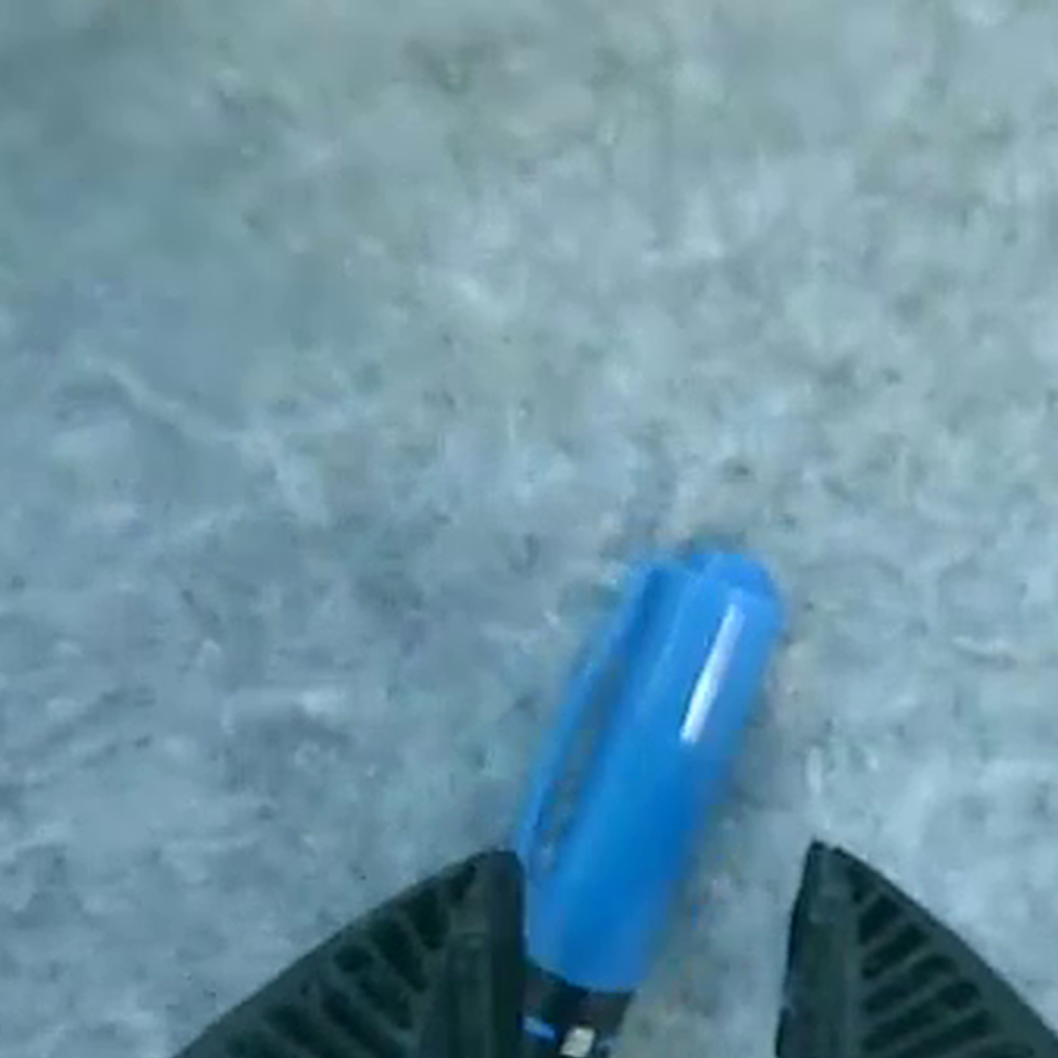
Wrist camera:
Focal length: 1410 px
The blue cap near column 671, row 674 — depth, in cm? 12.8 cm.
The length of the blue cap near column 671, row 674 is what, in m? 0.042 m.
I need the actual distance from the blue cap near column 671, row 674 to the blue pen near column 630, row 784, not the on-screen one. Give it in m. 0.011 m.
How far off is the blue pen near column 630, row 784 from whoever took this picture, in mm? 129 mm.
